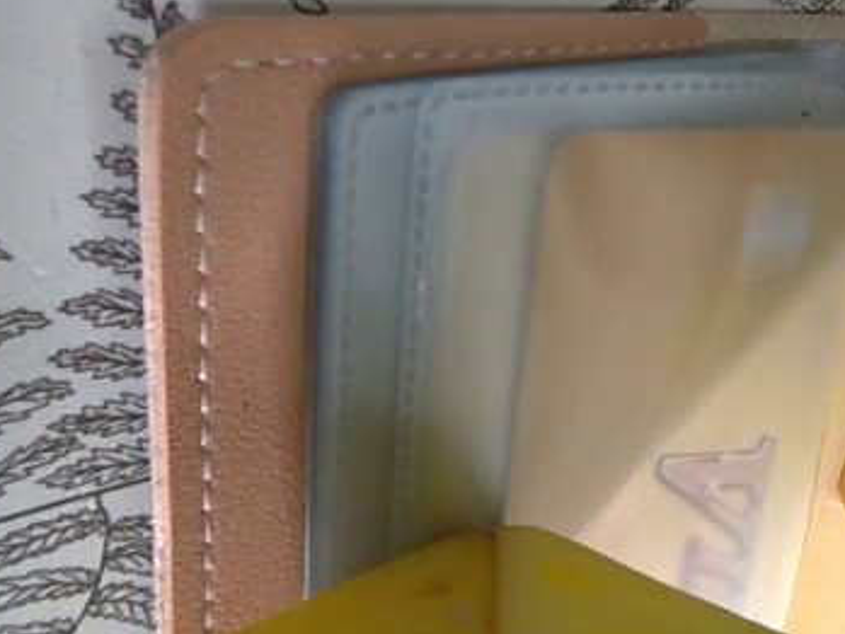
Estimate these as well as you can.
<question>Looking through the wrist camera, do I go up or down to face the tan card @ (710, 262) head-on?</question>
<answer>up</answer>
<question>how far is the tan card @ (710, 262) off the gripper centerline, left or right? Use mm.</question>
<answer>22 millimeters right</answer>
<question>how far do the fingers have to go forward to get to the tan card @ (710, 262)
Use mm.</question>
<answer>18 millimeters</answer>
